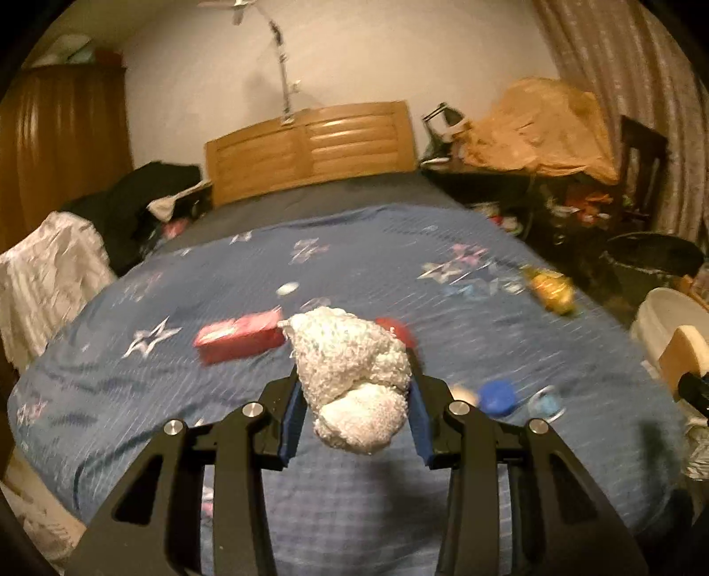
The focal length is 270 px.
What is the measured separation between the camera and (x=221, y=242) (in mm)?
959

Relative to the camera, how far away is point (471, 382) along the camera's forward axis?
0.266 metres

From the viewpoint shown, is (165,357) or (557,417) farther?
(165,357)

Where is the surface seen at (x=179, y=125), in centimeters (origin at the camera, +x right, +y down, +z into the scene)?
(-144.0, -135.8, 153.5)

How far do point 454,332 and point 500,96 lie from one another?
212.1cm

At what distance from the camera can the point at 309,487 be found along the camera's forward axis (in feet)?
0.620

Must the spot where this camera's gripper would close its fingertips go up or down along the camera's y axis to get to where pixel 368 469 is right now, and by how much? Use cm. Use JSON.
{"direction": "down", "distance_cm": 12.0}

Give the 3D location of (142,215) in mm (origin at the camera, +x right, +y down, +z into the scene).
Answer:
(-1389, -501, 1296)

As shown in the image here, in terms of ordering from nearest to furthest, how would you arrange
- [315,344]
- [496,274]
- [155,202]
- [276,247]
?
1. [315,344]
2. [496,274]
3. [276,247]
4. [155,202]

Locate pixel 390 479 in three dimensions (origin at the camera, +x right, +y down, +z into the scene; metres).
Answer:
(0.028, 0.157, 0.189)

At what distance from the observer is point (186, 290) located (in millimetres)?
620

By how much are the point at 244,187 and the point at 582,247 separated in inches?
88.54

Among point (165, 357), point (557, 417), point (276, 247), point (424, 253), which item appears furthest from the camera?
point (276, 247)

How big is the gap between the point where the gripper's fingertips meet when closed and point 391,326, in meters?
0.165

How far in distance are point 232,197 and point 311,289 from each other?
5.579 ft

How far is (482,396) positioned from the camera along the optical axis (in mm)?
237

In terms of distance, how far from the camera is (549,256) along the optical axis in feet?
3.694

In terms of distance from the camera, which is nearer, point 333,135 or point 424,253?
point 424,253

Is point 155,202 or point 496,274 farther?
point 155,202

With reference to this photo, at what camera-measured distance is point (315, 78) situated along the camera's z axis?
1452 millimetres

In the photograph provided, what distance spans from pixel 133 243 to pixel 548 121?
8.621 ft

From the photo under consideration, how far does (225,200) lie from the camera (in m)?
1.819

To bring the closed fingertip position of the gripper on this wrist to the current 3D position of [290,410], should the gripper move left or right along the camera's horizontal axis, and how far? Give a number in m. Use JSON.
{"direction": "left", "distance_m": 0.021}

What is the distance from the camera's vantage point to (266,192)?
179.8cm

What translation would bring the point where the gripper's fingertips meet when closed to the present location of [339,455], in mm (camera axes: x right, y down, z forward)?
(-16, 116, 90)

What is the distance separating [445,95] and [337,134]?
845 millimetres

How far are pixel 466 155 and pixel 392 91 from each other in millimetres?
702
